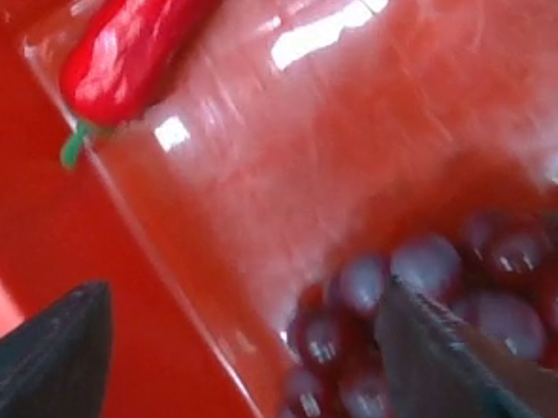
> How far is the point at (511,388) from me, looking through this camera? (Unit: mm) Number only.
90
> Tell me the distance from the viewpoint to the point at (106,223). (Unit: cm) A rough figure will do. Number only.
26
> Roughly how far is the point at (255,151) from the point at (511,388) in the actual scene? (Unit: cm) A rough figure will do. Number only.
18
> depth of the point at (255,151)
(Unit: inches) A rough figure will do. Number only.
10
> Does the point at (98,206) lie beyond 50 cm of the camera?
no
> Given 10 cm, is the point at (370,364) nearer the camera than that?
no
